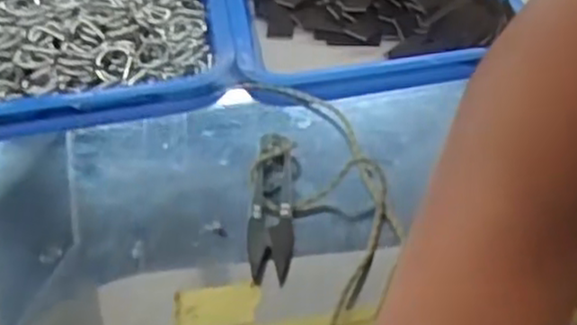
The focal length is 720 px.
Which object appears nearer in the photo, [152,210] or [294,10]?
[152,210]

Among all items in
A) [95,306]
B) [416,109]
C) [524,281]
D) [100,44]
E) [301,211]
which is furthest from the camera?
[100,44]

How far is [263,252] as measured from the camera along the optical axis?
372 millimetres

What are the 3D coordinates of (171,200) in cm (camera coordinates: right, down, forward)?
(-6.3, 2.0, 40.9)

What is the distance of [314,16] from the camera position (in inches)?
22.74

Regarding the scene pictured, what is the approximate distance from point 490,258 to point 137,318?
16.6 centimetres

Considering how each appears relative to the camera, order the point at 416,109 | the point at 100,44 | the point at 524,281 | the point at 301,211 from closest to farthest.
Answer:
the point at 524,281
the point at 301,211
the point at 416,109
the point at 100,44

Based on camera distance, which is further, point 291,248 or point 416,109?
point 416,109

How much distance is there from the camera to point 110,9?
569 mm

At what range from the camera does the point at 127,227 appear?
39.4 cm

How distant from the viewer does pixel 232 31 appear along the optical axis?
1.809 ft

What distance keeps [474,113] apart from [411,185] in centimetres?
8.1

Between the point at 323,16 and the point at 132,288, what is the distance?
0.296 metres

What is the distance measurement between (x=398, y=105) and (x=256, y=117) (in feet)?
0.300

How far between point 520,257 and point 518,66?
11.0cm

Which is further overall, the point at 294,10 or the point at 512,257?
the point at 294,10

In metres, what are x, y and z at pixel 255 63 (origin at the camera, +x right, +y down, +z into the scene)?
(-0.022, -0.070, 0.506)

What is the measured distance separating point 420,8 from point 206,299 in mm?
303

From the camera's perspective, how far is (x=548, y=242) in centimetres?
27.7

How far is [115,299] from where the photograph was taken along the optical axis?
0.357m

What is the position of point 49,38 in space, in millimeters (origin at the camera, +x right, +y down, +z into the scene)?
(-173, -92, 542)

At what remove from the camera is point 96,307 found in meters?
0.355

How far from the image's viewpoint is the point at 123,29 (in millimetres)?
553
